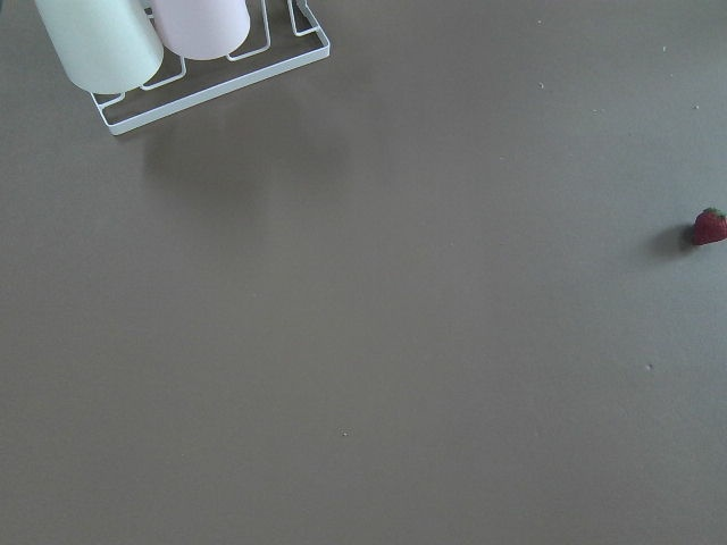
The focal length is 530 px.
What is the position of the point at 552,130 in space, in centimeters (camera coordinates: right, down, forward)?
(19.5, -15.1, 54.6)

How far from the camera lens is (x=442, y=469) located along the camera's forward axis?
428 mm

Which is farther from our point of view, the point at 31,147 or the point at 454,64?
the point at 454,64

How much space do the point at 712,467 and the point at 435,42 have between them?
0.485m

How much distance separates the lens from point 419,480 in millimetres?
424

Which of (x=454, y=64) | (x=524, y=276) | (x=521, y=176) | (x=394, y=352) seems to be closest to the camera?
(x=394, y=352)

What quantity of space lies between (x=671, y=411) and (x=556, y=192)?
8.87 inches

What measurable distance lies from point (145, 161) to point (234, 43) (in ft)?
0.455

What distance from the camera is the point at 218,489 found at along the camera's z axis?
1.335 ft

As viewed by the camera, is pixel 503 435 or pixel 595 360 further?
pixel 595 360

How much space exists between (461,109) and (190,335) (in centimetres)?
34.5

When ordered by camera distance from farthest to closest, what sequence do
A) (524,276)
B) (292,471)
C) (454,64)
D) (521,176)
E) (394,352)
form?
(454,64) → (521,176) → (524,276) → (394,352) → (292,471)

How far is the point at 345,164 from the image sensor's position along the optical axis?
50.9 cm

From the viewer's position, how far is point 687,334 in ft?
1.601

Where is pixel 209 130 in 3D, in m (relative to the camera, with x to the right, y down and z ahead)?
(-0.148, -0.139, 0.506)

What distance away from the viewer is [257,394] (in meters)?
0.432

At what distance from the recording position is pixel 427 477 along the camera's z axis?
42.5 centimetres

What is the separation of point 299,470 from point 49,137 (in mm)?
376

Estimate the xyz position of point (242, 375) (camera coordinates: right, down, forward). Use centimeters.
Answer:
(-10.0, 8.2, 43.6)

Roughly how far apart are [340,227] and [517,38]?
0.304 meters

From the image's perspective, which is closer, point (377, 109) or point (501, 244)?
point (501, 244)

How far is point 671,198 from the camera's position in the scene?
0.534m

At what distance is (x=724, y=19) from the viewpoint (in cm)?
62.3
